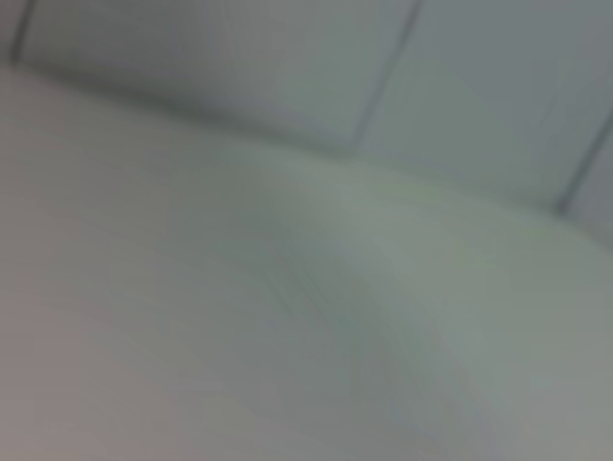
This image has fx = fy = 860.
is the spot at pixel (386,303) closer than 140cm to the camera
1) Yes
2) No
1)
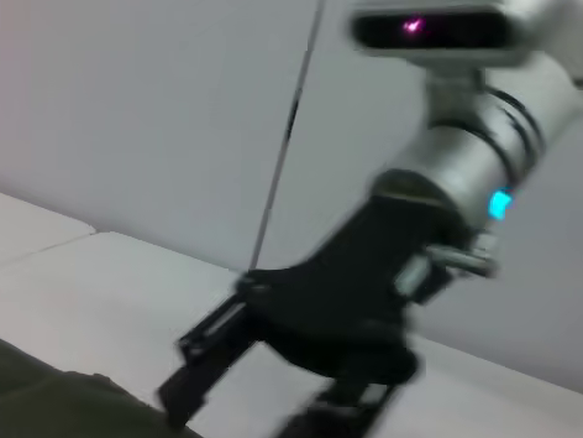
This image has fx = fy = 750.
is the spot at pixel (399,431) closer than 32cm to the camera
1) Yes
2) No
2)
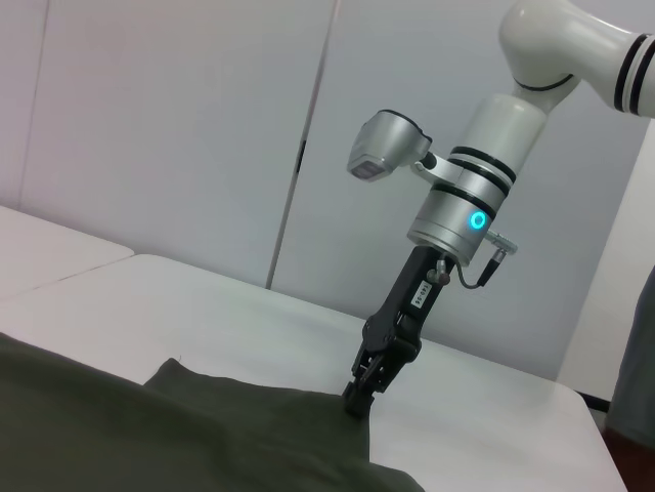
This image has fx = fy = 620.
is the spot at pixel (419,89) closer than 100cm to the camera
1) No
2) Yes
2)
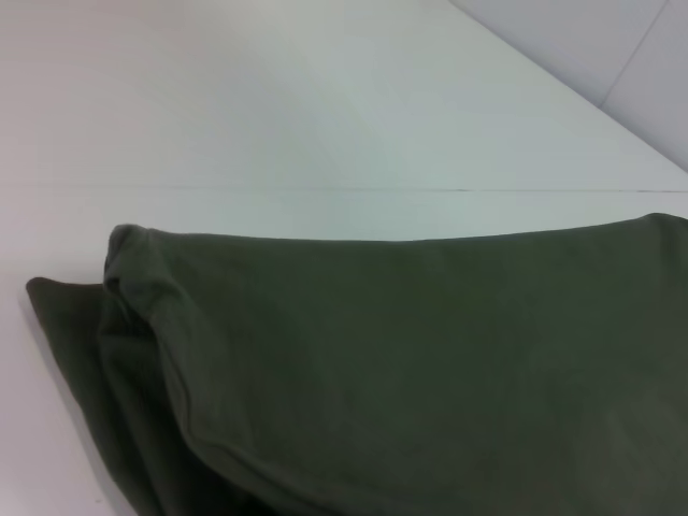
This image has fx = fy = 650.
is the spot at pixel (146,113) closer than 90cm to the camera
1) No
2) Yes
2)
